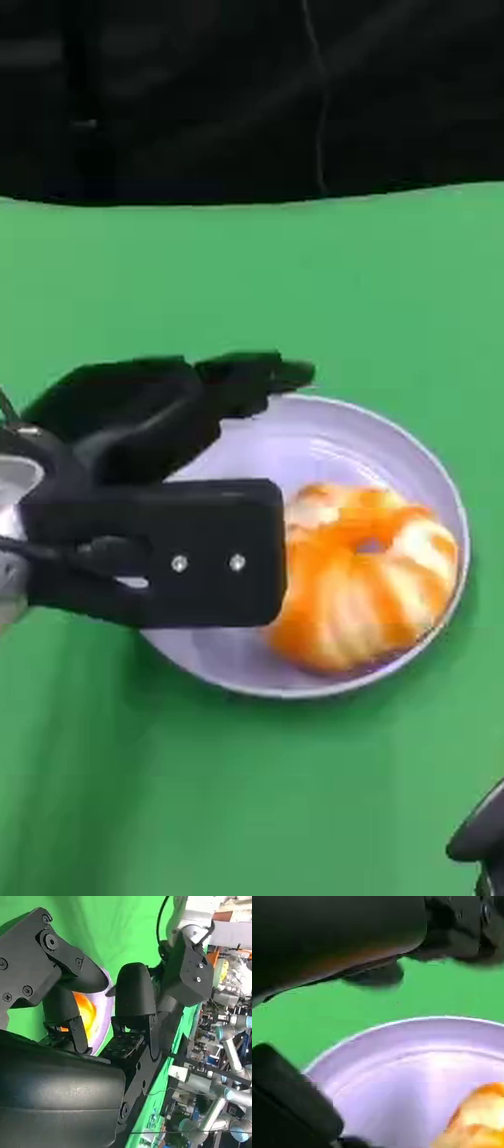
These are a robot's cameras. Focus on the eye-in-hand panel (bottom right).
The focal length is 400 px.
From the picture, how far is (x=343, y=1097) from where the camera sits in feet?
0.789

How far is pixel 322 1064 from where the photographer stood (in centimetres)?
24.4

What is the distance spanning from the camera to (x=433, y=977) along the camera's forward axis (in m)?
0.365

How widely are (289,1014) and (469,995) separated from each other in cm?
15.0

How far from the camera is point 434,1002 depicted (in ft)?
1.089

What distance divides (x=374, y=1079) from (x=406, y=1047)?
34 millimetres

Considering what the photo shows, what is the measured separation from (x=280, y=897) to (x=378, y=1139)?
178 millimetres

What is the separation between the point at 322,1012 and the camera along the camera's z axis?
32.2 centimetres

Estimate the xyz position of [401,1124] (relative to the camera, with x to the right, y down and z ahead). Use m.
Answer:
(0.014, 0.060, 0.228)

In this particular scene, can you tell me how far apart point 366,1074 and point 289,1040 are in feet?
0.234

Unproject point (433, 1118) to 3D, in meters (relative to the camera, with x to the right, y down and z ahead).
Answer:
(0.033, 0.058, 0.230)

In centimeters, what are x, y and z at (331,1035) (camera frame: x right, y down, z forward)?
(-3.4, 1.0, 29.9)

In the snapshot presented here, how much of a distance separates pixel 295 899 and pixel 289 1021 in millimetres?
254

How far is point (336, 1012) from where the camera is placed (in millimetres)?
322

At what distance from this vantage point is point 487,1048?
269mm

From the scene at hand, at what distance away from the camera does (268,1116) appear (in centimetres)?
8.2

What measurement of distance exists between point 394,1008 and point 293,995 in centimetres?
8.5

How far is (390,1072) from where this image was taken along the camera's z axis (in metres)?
0.259
